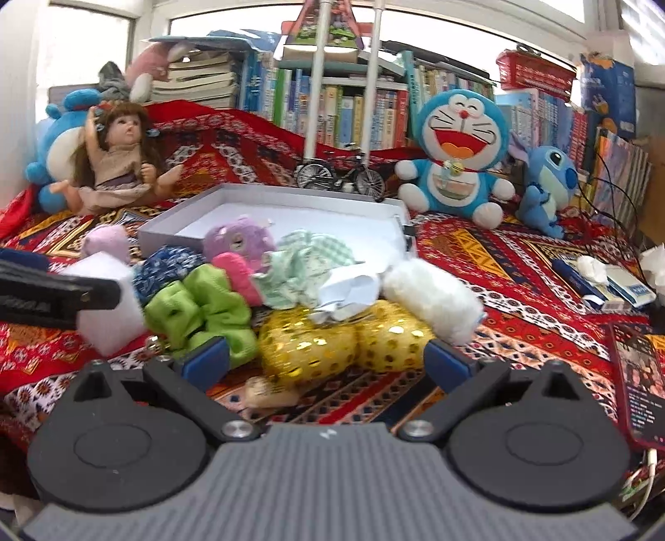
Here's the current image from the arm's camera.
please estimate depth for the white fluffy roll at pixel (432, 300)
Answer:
The depth is 18.5cm.
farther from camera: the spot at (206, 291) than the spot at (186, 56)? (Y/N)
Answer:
N.
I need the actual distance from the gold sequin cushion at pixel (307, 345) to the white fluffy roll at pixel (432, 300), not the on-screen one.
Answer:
They're about 8.2cm apart.
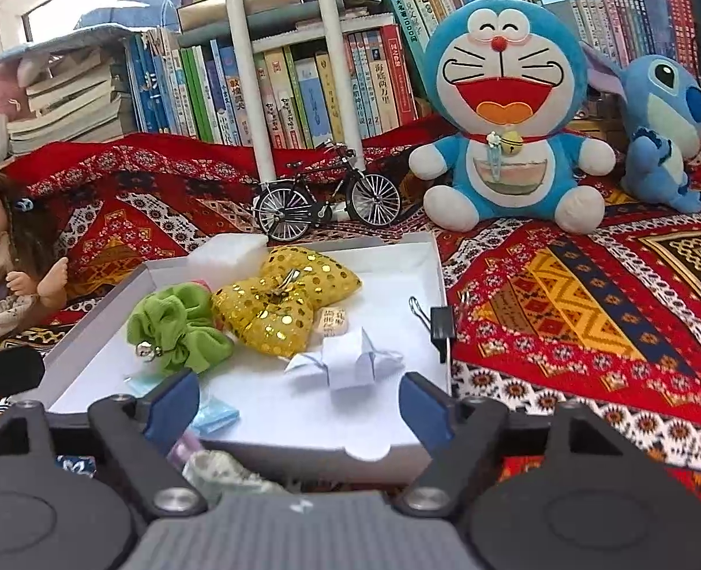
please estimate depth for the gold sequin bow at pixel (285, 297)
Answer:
The depth is 31.5cm.
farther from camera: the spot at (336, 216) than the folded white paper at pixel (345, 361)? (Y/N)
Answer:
Y.
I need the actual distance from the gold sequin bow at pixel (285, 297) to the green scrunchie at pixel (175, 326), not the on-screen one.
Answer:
They're about 8.4cm apart.
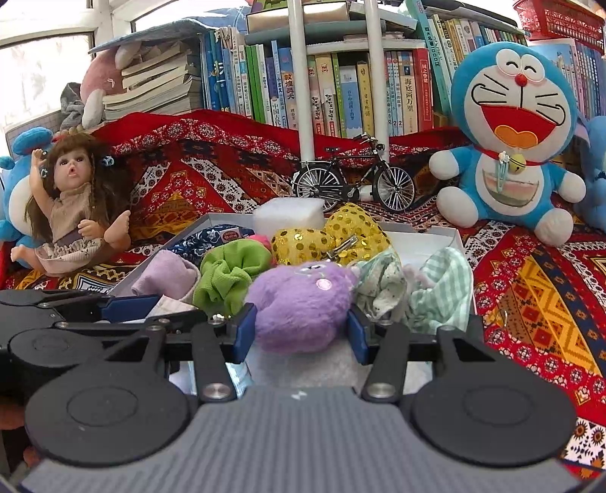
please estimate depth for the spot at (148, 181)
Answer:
The depth is 43.3cm.
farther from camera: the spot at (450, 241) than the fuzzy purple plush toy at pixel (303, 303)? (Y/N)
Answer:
Y.
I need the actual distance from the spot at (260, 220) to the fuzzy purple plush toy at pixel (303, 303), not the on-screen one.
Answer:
They're about 15.4cm apart.
